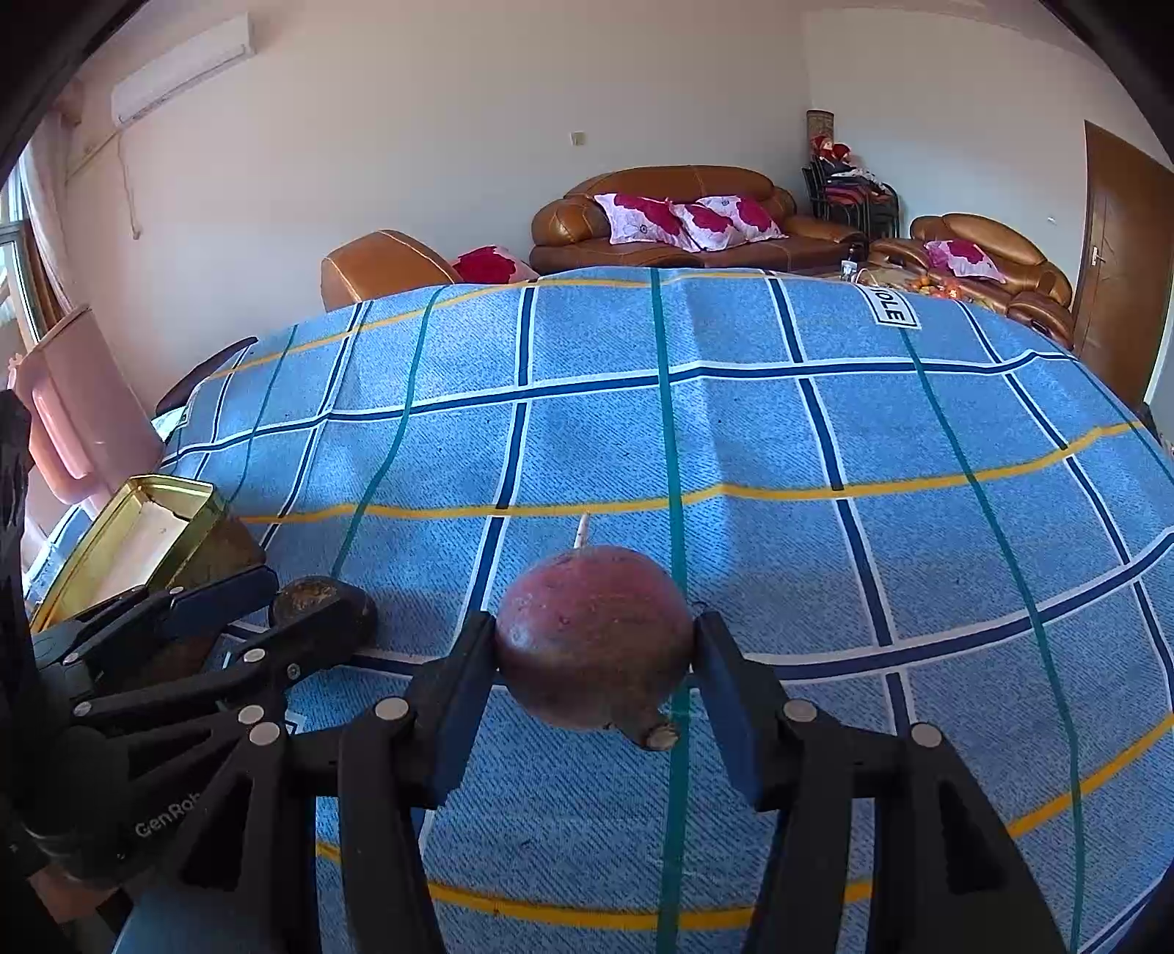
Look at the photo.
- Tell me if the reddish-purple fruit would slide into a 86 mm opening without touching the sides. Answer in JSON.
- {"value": true}
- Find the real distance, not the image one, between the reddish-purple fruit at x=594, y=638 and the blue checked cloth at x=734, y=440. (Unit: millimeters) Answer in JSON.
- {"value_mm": 143}
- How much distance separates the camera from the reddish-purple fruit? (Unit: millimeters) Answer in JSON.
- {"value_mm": 94}
